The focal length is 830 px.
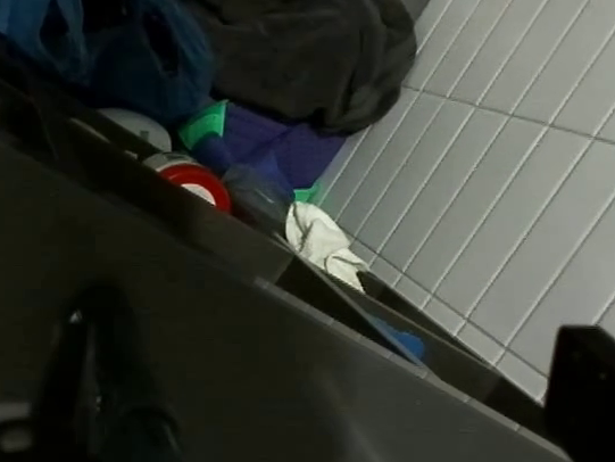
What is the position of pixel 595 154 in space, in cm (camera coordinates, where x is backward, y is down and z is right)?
(-93.5, -7.9, 29.3)

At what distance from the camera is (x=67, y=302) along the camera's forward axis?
36.4 cm

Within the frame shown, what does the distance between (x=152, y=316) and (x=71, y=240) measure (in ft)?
0.18

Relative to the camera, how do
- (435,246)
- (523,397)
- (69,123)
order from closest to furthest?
(69,123) → (523,397) → (435,246)

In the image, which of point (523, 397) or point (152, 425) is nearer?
point (152, 425)

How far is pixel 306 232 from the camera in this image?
1013mm

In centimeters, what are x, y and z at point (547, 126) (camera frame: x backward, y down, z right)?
(-102.2, -11.8, 26.9)

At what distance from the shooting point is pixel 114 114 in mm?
1065

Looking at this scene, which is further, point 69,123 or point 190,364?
point 69,123

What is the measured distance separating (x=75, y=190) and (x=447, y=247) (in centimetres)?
75.6

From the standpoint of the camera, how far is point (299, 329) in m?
0.41

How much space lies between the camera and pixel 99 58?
1.04m

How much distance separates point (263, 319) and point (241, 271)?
0.03 meters

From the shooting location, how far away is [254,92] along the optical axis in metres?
1.28

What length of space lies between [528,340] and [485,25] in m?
0.54

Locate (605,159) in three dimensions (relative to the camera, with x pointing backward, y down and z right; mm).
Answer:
(-921, -72, 299)

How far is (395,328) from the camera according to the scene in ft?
2.55

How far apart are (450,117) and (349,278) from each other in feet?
1.03

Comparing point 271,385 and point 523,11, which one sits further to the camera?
point 523,11

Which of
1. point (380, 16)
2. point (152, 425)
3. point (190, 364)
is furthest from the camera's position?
point (380, 16)

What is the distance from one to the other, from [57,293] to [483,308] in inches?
26.10

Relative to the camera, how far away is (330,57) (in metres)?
1.28

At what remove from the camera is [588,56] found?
3.365ft
